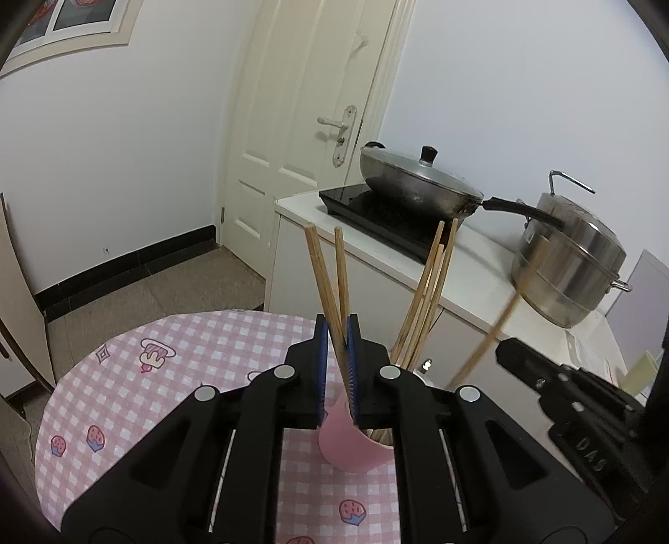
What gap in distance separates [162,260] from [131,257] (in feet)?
0.716

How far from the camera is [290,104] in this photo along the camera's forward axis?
3.293 ft

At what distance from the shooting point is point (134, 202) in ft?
3.516

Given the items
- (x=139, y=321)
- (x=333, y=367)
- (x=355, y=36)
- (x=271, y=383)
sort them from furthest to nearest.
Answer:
(x=139, y=321), (x=355, y=36), (x=333, y=367), (x=271, y=383)

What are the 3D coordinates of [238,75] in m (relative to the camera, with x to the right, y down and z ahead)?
(-0.553, -1.022, 1.114)

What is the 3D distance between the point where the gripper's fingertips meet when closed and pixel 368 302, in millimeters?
352

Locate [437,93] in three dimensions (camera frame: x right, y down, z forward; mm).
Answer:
(327, -533, 674)

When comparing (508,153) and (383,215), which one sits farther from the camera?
(508,153)

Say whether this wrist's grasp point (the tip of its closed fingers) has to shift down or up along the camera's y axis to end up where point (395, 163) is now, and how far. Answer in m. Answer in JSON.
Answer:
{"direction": "up", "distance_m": 0.226}

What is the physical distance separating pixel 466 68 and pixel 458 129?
22.4 cm

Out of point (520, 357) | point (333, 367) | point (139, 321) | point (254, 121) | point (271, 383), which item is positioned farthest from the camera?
point (254, 121)

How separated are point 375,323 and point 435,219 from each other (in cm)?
25.0

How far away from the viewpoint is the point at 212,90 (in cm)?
110.7

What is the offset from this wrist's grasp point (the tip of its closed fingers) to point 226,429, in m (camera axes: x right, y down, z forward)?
(-0.033, 0.017, -0.071)

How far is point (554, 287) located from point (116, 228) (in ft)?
5.879

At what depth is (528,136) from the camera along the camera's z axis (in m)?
0.557

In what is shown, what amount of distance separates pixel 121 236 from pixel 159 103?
2.479 feet

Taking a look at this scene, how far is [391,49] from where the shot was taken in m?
0.678

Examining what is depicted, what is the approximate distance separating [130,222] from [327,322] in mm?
1529

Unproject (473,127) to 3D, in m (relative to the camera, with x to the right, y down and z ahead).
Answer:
(0.426, -0.405, 0.651)

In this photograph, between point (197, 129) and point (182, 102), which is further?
point (197, 129)

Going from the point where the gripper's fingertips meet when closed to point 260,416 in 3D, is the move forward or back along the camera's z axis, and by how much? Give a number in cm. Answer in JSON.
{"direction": "back", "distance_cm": 7.4}

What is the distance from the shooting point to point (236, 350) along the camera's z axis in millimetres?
292

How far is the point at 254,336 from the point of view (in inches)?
12.64

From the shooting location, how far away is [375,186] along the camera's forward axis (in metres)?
0.544

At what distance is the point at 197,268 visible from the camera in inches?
55.37

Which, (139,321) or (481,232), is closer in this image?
(481,232)
